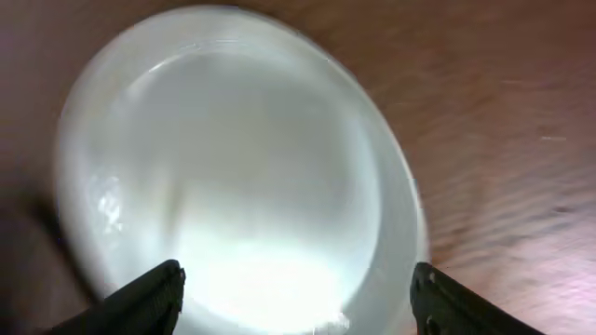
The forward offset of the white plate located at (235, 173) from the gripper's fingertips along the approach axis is 0.082 metres.
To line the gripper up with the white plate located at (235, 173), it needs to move 0.035 metres left.
